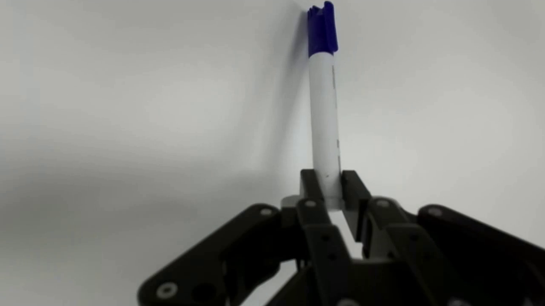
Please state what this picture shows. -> The picture shows a black gripper grasping a blue-capped white marker against a pale surface.
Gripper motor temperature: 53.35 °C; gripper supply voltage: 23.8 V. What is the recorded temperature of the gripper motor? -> The recorded temperature of the gripper motor is 53.35 °C.
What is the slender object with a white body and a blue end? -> It is a marker with a blue cap.
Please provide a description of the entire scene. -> A black robotic gripper holds a white marker with a blue cap between its two fingers. The marker points away from the gripper, towards the top of the view. The background is a plain, pale surface with soft grey shadows.
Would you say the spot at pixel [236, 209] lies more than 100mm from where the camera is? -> Yep.
